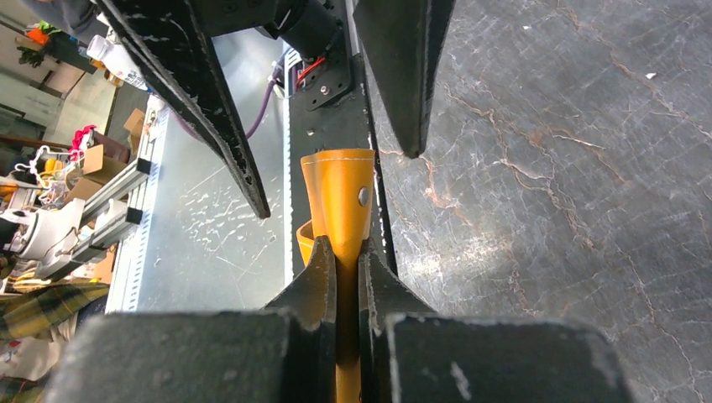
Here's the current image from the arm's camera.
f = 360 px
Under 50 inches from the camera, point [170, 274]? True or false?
True
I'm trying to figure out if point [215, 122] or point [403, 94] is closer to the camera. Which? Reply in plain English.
point [215, 122]
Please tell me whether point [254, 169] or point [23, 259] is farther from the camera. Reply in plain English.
The farther one is point [23, 259].
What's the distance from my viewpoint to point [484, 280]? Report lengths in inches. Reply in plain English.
Estimated at 10.4 inches.
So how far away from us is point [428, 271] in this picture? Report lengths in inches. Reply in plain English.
It's about 11.6 inches away.
